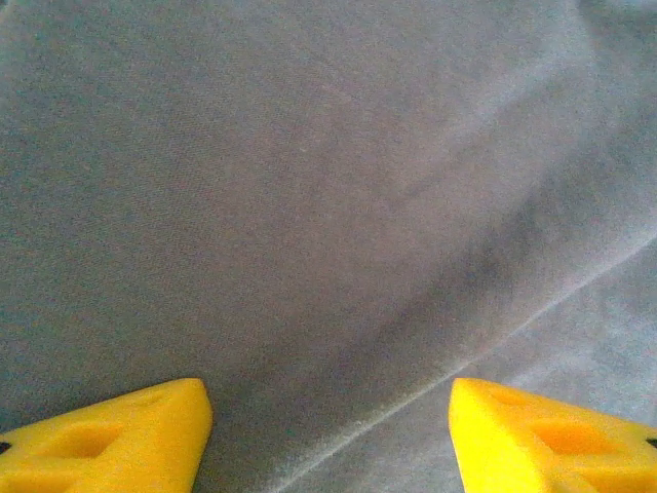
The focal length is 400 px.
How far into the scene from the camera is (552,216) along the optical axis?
0.422ft

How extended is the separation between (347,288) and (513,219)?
0.058 m

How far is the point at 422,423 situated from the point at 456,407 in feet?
0.111

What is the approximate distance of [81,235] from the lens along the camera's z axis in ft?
0.257

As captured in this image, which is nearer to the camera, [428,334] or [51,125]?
[51,125]

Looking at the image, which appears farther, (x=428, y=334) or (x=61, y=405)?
(x=428, y=334)

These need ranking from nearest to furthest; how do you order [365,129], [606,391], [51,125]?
[51,125], [365,129], [606,391]

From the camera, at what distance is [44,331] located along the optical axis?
0.078m

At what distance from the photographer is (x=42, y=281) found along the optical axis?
0.252 feet

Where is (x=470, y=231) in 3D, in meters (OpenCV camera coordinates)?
(0.043, -0.005, 0.116)

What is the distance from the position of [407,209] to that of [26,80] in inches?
3.37

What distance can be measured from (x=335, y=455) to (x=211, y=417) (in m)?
0.036

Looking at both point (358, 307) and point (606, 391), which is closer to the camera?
point (358, 307)

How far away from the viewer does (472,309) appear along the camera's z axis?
0.120 metres

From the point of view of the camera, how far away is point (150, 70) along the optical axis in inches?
3.11

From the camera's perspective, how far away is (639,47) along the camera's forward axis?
13.3 centimetres

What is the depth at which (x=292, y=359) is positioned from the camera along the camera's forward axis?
100 mm

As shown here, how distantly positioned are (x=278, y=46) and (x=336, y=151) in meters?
0.026

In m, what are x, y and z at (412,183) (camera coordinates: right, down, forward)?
(0.024, -0.017, 0.106)

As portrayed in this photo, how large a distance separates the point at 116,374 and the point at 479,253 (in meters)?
0.099

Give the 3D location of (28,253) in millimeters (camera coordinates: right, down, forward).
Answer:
(-56, 1, 75)

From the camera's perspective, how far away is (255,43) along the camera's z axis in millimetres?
86

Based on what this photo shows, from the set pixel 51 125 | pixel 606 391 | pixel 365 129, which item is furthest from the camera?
pixel 606 391
